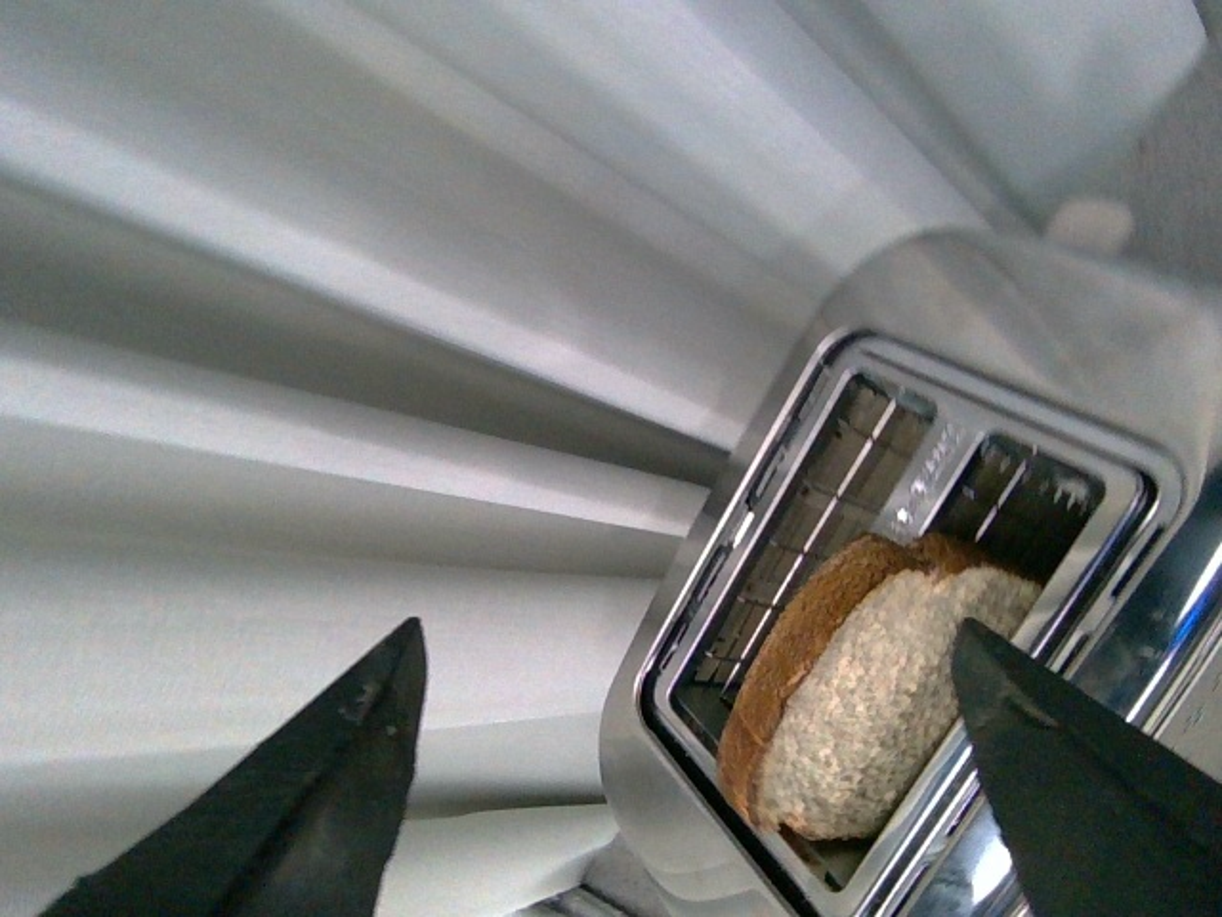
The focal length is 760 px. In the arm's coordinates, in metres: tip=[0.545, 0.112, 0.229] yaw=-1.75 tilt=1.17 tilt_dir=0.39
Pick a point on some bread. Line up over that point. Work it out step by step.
Bread: at (858, 698)
Where the gripper would land: (1098, 698)
Gap right in the picture ≈ -0.051 m
Gap up in the picture ≈ 0.001 m
Picture right, in the arm's axes = (cos(yaw), sin(yaw)) = (cos(-1.75), sin(-1.75)) = (-0.178, -0.984)
Picture up, in the arm's axes = (-sin(yaw), cos(yaw)) = (0.984, -0.178)
Move = gap right × picture right + gap up × picture up = -0.051 × (-0.178, -0.984) + 0.001 × (0.984, -0.178) = (0.010, 0.050) m
Goal = tip + move = (0.545, 0.112) + (0.010, 0.050) = (0.555, 0.162) m
Distance to move = √(0.010² + 0.050²) = 0.051 m
Already lined up (within 0.02 m)? 0.051 ≥ 0.02, so no
